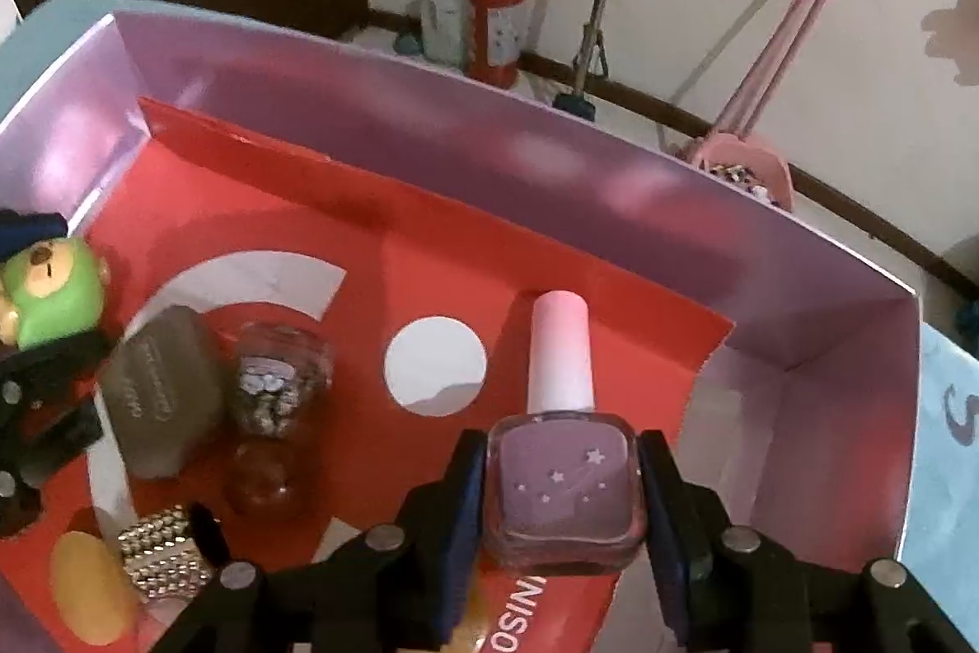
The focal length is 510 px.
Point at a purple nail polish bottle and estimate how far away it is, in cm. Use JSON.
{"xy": [565, 505], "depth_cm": 10.2}
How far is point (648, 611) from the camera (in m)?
0.13
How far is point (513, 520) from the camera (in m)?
0.10
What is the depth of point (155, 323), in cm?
12.4
